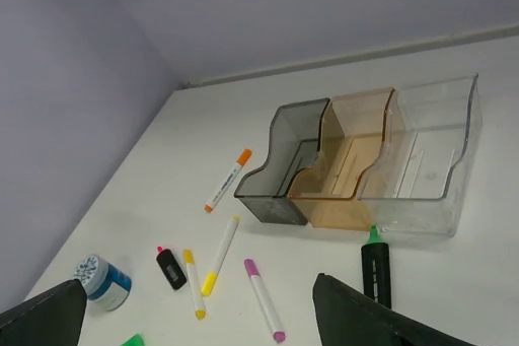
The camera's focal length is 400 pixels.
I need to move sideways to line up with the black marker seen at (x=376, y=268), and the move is 17 cm right.
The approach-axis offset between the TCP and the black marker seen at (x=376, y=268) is 14 cm.
